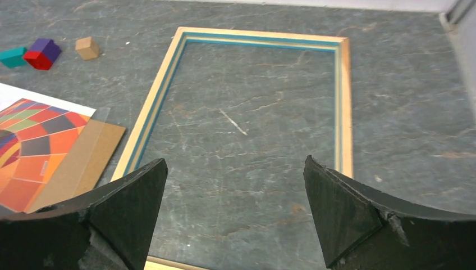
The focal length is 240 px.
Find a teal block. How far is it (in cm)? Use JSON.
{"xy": [12, 60], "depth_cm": 49.7}
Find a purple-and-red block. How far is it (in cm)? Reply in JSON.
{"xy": [44, 53], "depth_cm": 48.6}
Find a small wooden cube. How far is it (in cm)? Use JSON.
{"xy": [86, 46], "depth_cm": 48.1}
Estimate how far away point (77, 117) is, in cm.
43.1
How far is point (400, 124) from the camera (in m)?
0.378
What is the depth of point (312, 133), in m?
0.382
